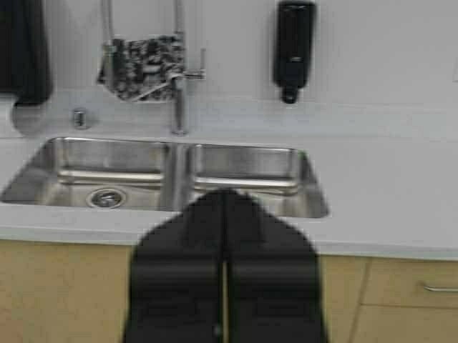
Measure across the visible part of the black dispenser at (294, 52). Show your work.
Actual size ≈ 8.8 cm
Edges: (276, 51), (310, 53)
Size in the image = √((310 − 276)² + (53 − 51)²) = 34 px
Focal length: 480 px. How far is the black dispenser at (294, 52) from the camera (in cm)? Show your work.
Distance = focal length × actual size / size in the image = 480 × 8.8 / 34 = 124.2 cm
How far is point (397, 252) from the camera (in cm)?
92.4
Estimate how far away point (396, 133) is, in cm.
140.3
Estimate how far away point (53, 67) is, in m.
1.32
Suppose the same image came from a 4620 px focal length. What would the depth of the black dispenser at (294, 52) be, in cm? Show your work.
Distance = focal length × actual size / size in the image = 4620 × 8.8 / 34 = 1195.8 cm
